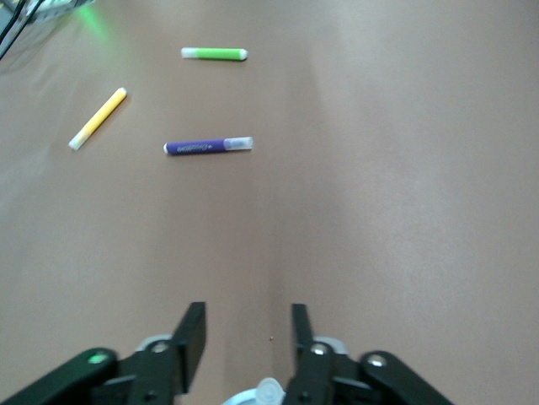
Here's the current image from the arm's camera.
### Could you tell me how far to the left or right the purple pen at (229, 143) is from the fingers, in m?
0.041 m to the left

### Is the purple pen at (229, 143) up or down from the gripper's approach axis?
up

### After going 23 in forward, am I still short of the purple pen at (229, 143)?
no

